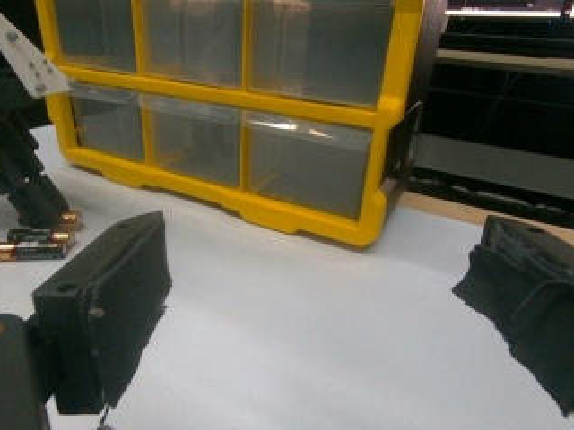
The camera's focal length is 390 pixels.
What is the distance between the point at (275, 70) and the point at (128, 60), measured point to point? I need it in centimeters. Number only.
16.6
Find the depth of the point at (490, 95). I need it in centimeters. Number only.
153.9
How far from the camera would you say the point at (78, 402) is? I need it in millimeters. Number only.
71
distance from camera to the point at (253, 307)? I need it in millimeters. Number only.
269
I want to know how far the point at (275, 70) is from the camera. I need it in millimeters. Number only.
320
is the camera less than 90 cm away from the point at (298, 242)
Yes.
